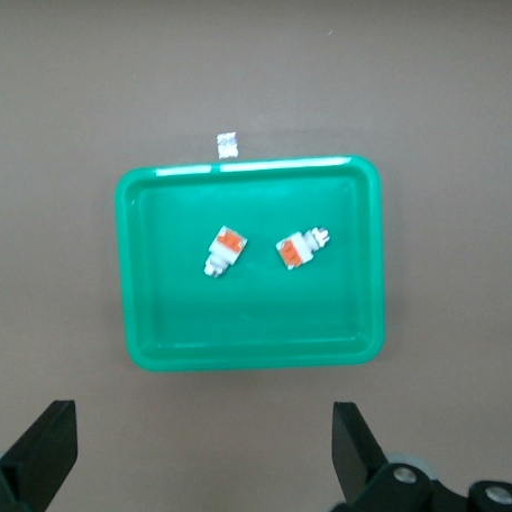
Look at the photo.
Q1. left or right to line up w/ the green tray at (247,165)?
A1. Right

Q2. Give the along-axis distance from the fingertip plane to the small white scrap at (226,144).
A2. 414 mm

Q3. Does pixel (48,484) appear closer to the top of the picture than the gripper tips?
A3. No

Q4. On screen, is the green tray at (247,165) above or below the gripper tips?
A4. Above

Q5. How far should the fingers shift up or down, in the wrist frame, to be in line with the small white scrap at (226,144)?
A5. Up by 160 mm

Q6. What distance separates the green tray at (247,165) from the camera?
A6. 541 mm

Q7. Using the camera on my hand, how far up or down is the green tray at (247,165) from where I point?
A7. Up by 130 mm

